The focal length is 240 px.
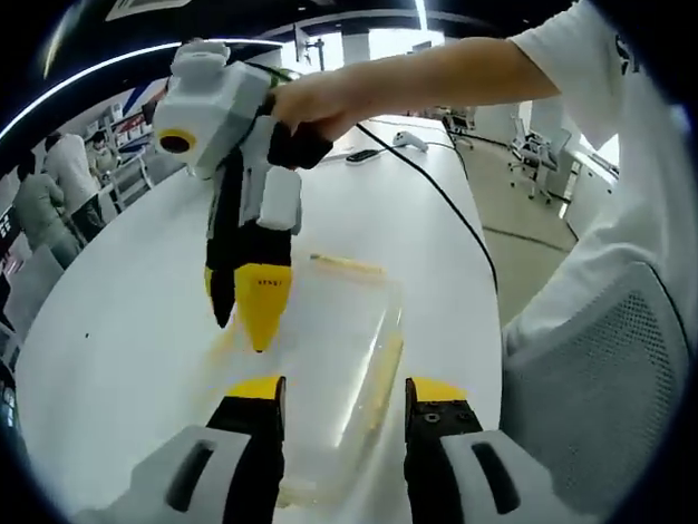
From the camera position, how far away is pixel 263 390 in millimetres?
81

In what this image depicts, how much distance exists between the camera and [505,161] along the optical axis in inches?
118.45

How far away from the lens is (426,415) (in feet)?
0.23

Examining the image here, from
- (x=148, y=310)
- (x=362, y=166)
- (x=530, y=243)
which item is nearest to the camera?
(x=148, y=310)

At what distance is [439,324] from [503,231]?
183.3cm

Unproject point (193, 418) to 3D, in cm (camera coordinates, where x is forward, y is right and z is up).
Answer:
(15.2, -15.1, -15.0)

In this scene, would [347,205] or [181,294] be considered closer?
[181,294]

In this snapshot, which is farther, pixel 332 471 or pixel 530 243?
pixel 530 243

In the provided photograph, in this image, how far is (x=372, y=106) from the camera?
0.14m

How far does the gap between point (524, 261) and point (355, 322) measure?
1684 millimetres

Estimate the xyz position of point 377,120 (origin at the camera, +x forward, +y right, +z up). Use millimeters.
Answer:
(1199, 166, 827)

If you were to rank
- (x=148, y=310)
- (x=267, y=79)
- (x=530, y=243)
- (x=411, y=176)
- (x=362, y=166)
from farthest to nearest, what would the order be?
(x=530, y=243) → (x=362, y=166) → (x=411, y=176) → (x=148, y=310) → (x=267, y=79)

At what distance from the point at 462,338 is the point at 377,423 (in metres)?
0.12

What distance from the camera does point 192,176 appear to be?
2.335 ft

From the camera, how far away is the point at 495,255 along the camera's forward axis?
1.41m

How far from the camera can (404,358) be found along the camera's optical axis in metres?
0.20

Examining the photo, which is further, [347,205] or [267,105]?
[347,205]

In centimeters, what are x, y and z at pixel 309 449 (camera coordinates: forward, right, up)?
(14.3, -3.2, -15.0)

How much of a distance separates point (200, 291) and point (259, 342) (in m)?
0.23

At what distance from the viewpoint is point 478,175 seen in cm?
247.8

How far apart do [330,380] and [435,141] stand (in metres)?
0.94

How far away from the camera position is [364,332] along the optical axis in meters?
0.23

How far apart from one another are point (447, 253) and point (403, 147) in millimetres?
555
